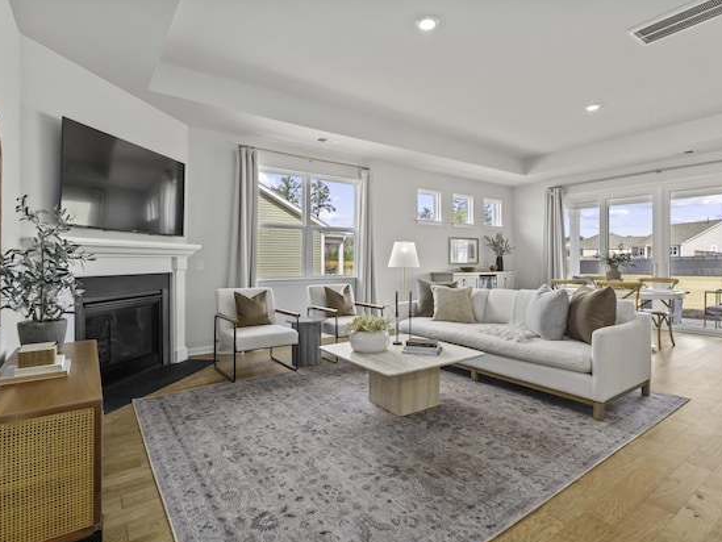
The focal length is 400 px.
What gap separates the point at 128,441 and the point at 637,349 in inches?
139

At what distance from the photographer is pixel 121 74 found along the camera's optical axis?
11.0ft

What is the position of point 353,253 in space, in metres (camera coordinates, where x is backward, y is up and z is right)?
(-5.92, 0.26, -0.10)

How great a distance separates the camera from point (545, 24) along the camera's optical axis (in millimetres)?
2936

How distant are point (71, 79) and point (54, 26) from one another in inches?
21.5

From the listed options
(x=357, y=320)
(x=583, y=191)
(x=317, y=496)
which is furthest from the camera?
(x=583, y=191)

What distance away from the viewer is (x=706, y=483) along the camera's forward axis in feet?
6.14

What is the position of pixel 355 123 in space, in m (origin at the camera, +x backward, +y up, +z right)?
(-4.85, 1.76, -0.05)

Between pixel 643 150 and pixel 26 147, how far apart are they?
675cm

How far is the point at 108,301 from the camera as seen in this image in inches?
141

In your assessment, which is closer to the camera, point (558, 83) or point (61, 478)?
point (61, 478)

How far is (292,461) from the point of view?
2.21 m

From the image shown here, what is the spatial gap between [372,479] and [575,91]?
422cm

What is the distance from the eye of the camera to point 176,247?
4101 mm

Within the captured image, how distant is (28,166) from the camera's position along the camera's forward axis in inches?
116

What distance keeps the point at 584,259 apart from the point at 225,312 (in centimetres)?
618

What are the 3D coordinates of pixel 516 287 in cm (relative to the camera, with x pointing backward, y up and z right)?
(-777, -32, 305)

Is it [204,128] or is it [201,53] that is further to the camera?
[204,128]

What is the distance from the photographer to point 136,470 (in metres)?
2.17

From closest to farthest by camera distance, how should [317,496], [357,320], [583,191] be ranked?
1. [317,496]
2. [357,320]
3. [583,191]

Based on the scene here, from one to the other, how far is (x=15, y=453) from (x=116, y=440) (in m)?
1.29

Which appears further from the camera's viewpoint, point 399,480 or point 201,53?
point 201,53

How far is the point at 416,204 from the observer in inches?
255
